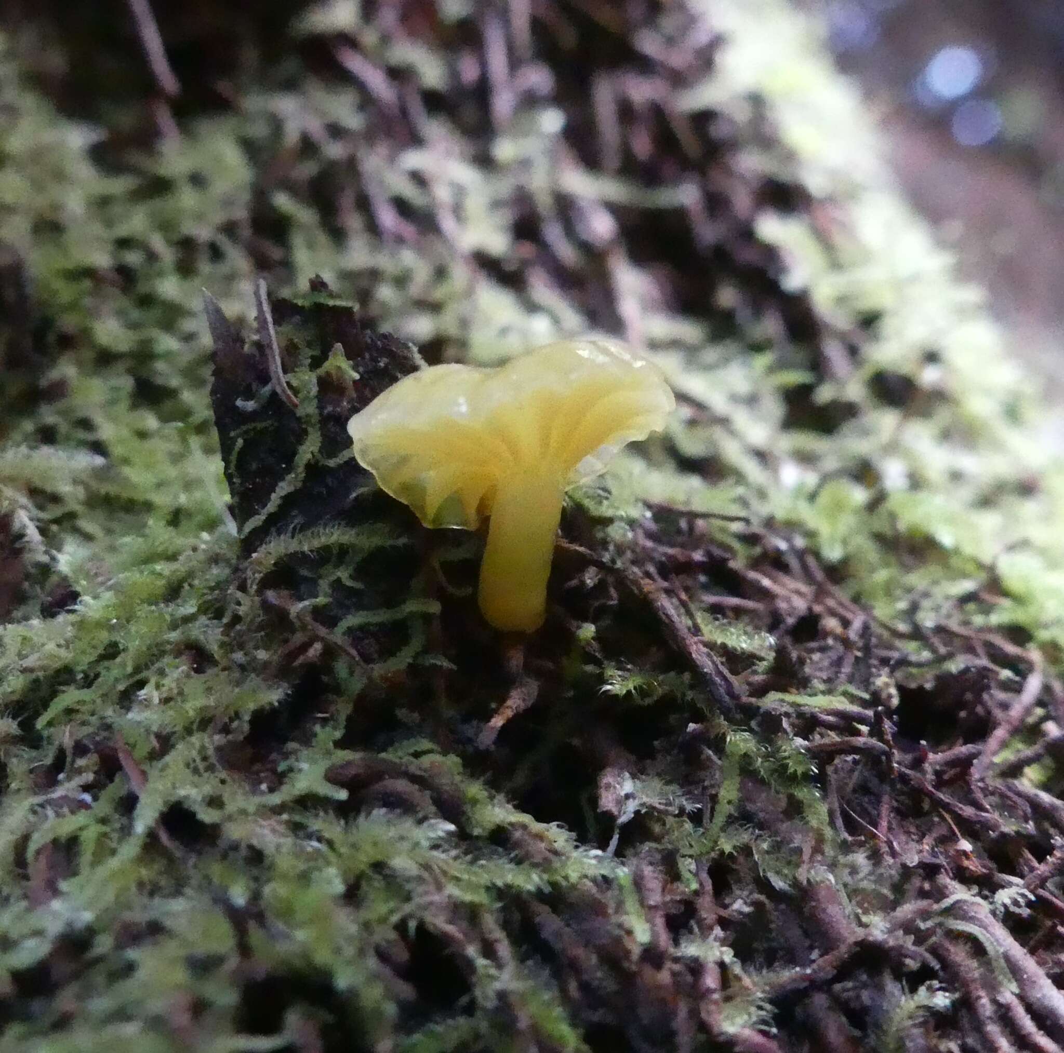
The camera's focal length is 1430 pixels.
Input: Estimate depth: the thin brown twig at [1010, 722]. In centimetres, please. Round it. Spell it out.
Output: Seven centimetres.
Input: What is the distance between the camera and the mushroom stem (centimetres)? Round it. Spell it out.
Output: Seven centimetres.
Input: Does the gap between the lens and the mushroom cap exceed 9 centimetres?
Output: No.
Input: Tell me if the spot at [587, 675] is beyond 5 centimetres from the camera.
Output: Yes.
